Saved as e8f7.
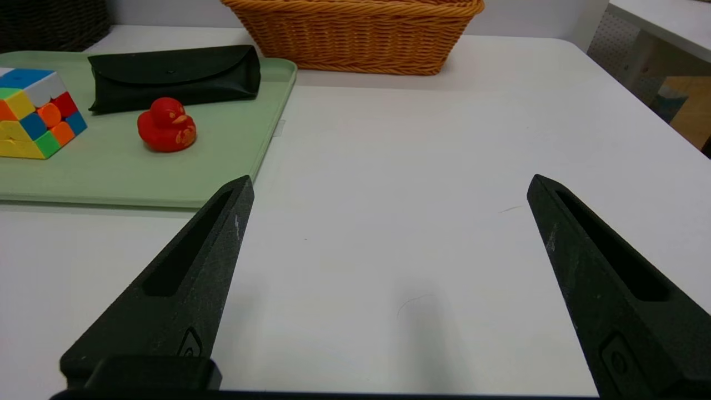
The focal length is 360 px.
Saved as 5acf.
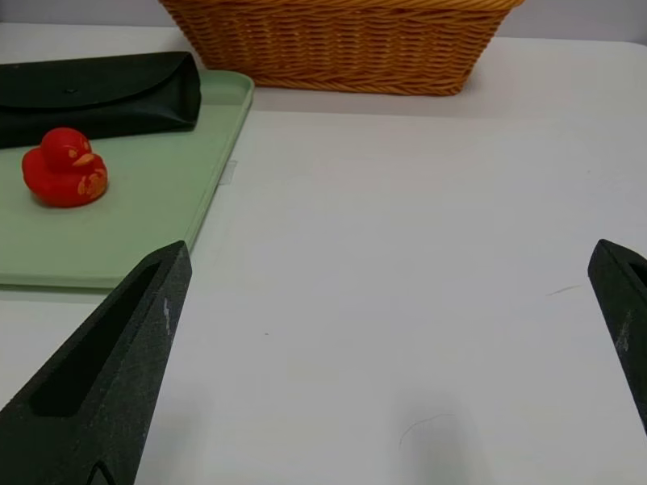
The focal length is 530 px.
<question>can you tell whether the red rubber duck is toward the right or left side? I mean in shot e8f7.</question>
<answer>left</answer>
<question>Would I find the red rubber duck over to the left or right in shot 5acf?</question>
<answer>left</answer>
